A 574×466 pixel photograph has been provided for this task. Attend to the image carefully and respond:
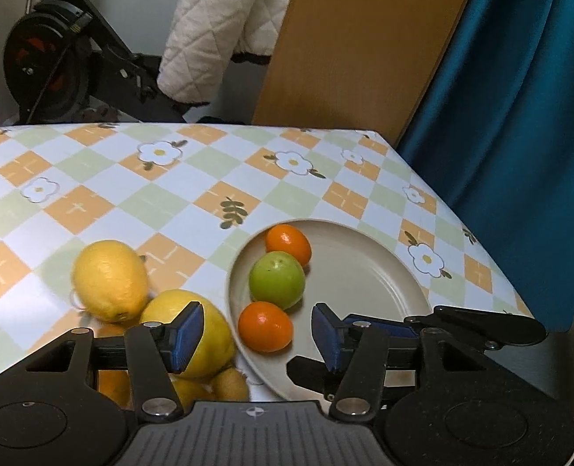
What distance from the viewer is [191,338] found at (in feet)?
0.390

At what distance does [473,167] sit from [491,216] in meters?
0.101

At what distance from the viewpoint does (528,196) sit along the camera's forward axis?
45.8 centimetres

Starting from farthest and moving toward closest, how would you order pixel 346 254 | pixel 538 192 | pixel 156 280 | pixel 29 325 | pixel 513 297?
1. pixel 538 192
2. pixel 513 297
3. pixel 346 254
4. pixel 156 280
5. pixel 29 325

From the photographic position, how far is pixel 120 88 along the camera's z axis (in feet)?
2.976

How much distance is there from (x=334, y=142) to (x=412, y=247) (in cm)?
23.1

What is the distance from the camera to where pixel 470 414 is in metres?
0.051

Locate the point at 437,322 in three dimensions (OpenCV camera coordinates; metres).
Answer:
(0.100, 0.058, 0.196)

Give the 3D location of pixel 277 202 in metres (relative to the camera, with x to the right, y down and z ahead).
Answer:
(-0.010, -0.035, 0.376)

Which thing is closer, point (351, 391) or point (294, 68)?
point (351, 391)

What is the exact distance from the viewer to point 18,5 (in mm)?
752

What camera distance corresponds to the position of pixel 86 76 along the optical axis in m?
0.880

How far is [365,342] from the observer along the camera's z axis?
9.6cm

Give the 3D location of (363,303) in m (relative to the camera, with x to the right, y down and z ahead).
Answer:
(0.073, 0.066, 0.301)

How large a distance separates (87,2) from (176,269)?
1035 mm

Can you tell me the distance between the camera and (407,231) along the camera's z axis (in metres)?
0.419

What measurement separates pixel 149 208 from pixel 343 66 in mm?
467

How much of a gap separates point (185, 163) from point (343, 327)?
0.319m

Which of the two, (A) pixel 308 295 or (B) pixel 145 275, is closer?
(B) pixel 145 275

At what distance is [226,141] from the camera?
43.7cm

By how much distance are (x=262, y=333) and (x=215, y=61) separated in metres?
0.677

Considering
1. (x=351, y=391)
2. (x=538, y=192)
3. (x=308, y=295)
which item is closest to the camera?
(x=351, y=391)
